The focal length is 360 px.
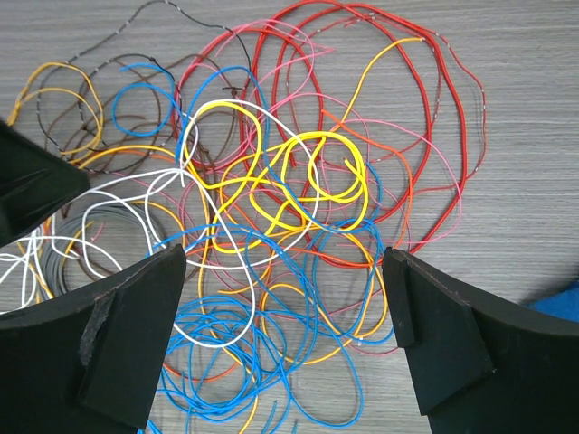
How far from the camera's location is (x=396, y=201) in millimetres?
302

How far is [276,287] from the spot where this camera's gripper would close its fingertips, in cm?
15.5

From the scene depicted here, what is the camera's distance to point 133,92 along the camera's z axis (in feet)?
1.10

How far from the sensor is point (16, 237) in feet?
0.63

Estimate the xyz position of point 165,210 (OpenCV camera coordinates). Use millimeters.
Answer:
(-111, -6, 313)

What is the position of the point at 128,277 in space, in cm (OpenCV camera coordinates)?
(-4.9, 1.8, 10.6)

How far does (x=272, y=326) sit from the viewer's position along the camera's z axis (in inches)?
11.58

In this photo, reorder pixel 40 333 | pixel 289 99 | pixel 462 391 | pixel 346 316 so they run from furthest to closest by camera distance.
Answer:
1. pixel 289 99
2. pixel 346 316
3. pixel 462 391
4. pixel 40 333

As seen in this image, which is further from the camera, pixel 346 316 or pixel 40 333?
pixel 346 316

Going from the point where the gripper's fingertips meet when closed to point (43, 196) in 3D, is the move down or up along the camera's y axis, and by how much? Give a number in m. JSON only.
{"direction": "up", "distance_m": 0.030}

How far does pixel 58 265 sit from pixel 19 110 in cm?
16.2

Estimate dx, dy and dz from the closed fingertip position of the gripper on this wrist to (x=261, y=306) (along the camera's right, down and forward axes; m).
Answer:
(-0.022, 0.058, 0.147)

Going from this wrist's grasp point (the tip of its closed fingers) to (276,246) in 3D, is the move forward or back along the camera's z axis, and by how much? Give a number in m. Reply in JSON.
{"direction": "forward", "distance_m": 0.133}

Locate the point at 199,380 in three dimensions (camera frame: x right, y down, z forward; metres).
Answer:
(-0.075, 0.135, 0.290)

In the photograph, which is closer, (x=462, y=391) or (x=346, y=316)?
(x=462, y=391)

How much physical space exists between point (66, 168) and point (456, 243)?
29.8 cm

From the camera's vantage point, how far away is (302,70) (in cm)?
32.7

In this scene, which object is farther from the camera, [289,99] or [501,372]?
[289,99]

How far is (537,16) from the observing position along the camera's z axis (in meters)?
0.32

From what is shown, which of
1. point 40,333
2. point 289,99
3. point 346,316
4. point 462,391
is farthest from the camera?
point 289,99

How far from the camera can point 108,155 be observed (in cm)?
32.7

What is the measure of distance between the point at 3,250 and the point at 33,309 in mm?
315

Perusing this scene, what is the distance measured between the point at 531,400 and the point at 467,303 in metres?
0.03

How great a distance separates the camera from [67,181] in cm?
23.3

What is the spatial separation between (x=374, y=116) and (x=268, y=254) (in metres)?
0.15

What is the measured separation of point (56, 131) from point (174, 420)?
0.28 metres

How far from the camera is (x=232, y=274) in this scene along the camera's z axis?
30.3 cm
